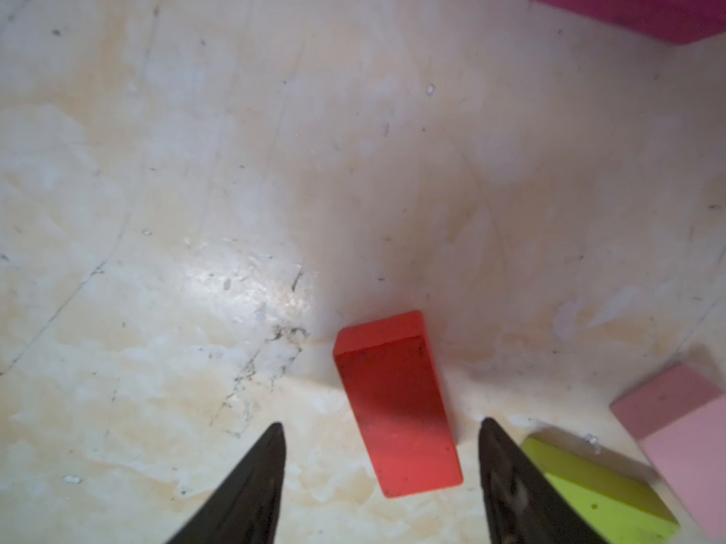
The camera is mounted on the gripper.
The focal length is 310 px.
[request] from the fingertips, is the lime green block at column 600, row 498 under 0.045 m away
Answer yes or no.
[reply] no
[request] what's the side-to-side gap from the fingers to the pale pink block at column 695, row 451
No need to be exact.
[reply] right by 0.11 m
[request] What's the approach-axis offset to the small red rectangular block at column 396, row 403 from the fingertips? No need to be exact.
[reply] 0.01 m
